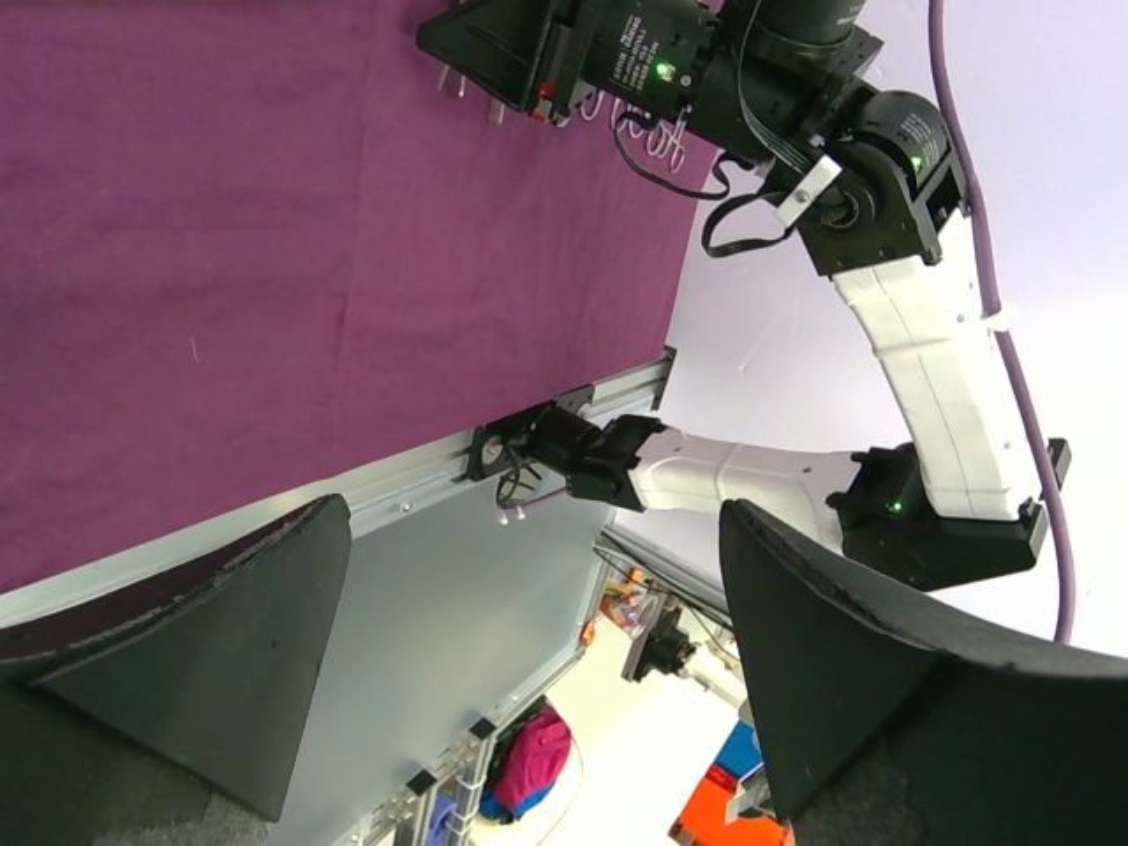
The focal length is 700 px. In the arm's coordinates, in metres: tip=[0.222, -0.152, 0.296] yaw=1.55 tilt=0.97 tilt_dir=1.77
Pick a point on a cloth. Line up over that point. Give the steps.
Cloth: at (267, 267)
Spot straight below the gripper: left of the image
Offset right in the image ≈ 0.110 m
Offset up in the image ≈ -0.073 m
Image right, in the arm's axes = (cos(yaw), sin(yaw)) = (cos(1.55), sin(1.55)) = (0.021, 1.000)
Image up, in the arm's axes = (-sin(yaw), cos(yaw)) = (-1.000, 0.021)
Move = offset right × image right + offset up × image up = 0.110 × (0.021, 1.000) + (-0.073) × (-1.000, 0.021) = (0.075, 0.108) m
Target = tip + move = (0.222, -0.152) + (0.075, 0.108) = (0.297, -0.044) m
Length of the move = √(0.075² + 0.108²) = 0.131 m
Lined up to begin with (within 0.02 m)? 0.131 ≥ 0.02, so no
